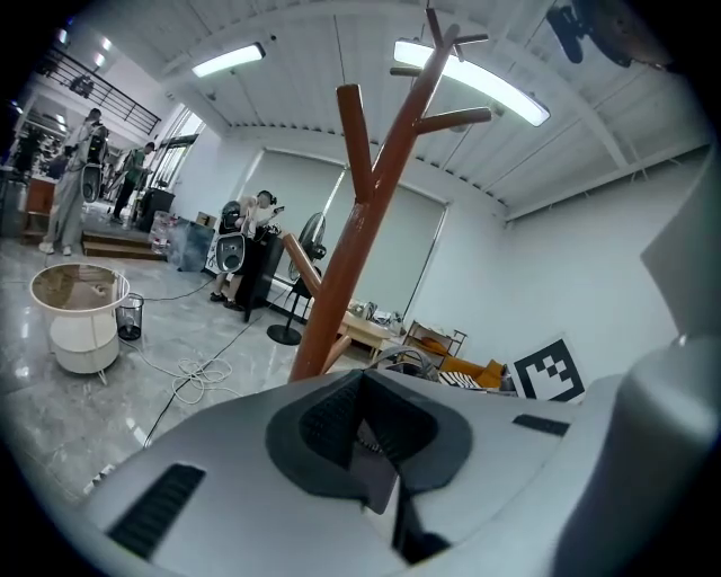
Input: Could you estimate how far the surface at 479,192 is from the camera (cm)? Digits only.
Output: 210.6
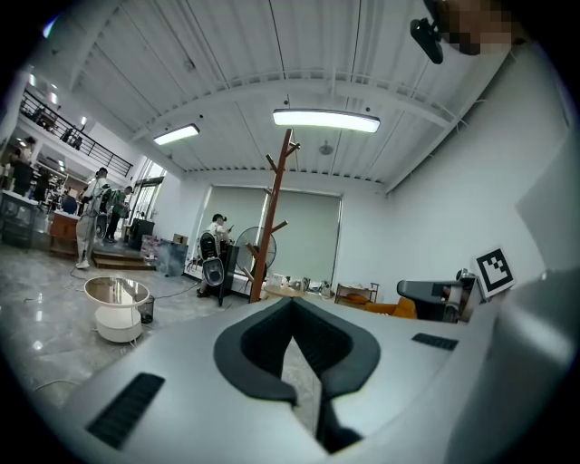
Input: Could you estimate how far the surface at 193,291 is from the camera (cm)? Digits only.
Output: 220.5
